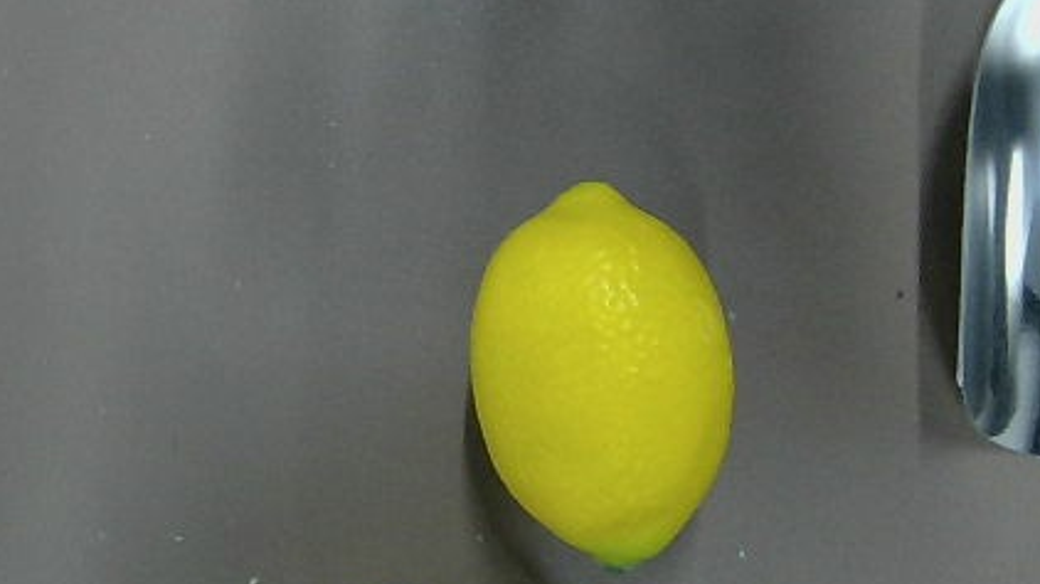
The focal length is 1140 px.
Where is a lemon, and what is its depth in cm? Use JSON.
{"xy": [597, 333], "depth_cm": 26.2}
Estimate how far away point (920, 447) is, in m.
0.311
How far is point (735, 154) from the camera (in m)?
0.327
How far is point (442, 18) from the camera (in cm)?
34.0
